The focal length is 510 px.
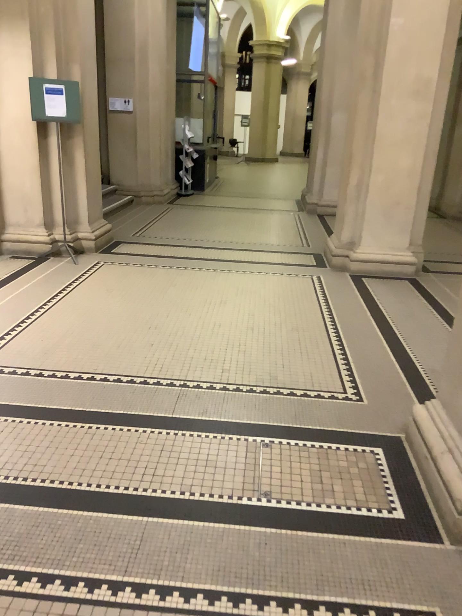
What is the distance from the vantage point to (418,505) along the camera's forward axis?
212 centimetres

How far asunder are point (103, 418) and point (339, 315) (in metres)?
2.27

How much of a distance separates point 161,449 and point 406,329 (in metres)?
2.42

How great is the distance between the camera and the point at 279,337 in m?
3.75

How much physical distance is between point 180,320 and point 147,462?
5.75ft

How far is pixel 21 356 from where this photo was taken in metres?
3.26

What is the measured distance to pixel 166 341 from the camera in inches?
141

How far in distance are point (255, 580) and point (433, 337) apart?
2.66 meters

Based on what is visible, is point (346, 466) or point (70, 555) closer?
point (70, 555)

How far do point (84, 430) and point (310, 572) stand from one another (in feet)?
4.19

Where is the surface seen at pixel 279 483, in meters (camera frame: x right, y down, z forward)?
(0.21, 0.80, 2.22)

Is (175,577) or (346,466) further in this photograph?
(346,466)

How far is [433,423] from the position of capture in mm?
2367

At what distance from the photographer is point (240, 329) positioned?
3850 mm

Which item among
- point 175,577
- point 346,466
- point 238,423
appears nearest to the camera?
point 175,577

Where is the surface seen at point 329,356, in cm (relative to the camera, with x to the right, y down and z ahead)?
(68, 37, 348)

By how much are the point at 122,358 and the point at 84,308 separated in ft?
3.22

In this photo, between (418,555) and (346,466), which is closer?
(418,555)

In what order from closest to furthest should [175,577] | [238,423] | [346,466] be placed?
[175,577] < [346,466] < [238,423]

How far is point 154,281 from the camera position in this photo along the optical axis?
4.83m

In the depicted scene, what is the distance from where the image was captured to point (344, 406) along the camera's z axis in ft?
9.47

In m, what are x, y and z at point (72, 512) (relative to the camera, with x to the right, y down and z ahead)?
(-0.61, 0.82, 1.98)

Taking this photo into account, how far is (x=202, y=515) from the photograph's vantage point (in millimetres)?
2031
